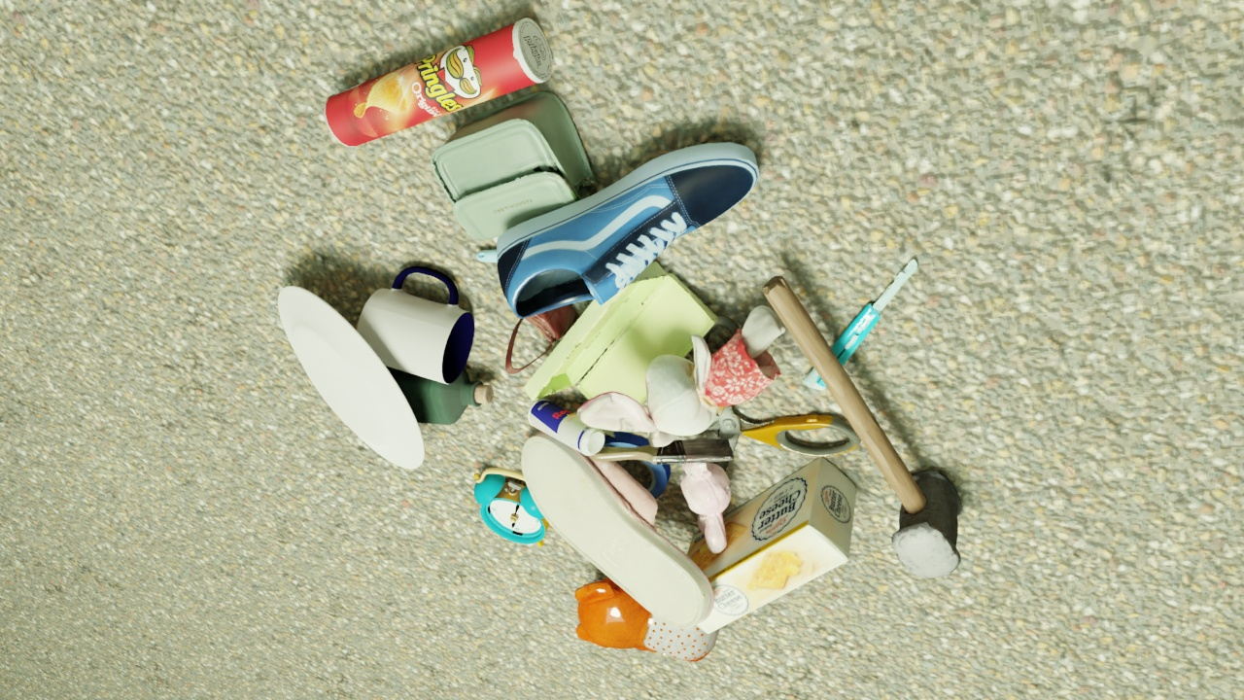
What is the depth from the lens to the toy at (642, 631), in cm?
107.5
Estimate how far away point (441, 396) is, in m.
0.953
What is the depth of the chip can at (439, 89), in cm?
78.0
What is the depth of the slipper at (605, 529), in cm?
96.2
